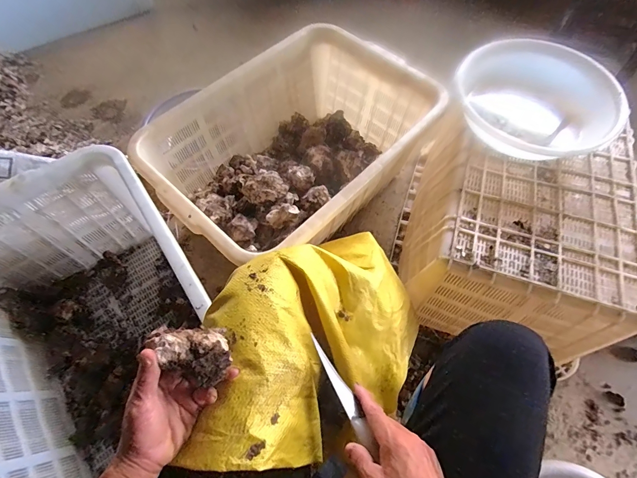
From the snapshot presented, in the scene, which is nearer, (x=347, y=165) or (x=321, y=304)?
(x=321, y=304)

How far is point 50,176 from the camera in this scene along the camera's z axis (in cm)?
66.1

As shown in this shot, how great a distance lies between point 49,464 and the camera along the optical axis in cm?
60.0

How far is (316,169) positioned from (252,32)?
94.8cm

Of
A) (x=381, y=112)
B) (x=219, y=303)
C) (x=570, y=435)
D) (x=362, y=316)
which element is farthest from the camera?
(x=381, y=112)

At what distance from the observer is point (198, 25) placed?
135.0 cm

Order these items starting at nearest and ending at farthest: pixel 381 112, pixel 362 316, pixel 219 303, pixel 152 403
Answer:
pixel 152 403
pixel 219 303
pixel 362 316
pixel 381 112

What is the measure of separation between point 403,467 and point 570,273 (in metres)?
0.449

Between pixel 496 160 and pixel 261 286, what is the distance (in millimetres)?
555

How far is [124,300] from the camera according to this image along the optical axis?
0.822m

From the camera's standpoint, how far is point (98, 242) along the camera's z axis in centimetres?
83.2

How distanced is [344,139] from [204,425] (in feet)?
2.794

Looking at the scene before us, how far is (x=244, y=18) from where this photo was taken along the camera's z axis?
142.4cm

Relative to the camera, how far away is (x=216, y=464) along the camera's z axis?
1.091 ft

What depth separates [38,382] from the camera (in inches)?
26.91

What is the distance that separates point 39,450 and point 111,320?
0.269 meters

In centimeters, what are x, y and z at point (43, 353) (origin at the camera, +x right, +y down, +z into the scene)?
(-60.7, 25.2, 72.5)

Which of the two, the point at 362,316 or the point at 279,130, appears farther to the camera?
the point at 279,130

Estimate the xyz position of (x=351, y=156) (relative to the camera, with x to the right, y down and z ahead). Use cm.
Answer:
(9.0, -22.6, 89.8)

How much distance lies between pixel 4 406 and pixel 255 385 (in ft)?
1.878

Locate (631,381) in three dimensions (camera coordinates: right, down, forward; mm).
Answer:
(709, 323, 743)

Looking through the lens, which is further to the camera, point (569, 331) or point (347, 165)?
point (347, 165)

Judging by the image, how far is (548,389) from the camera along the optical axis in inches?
14.81
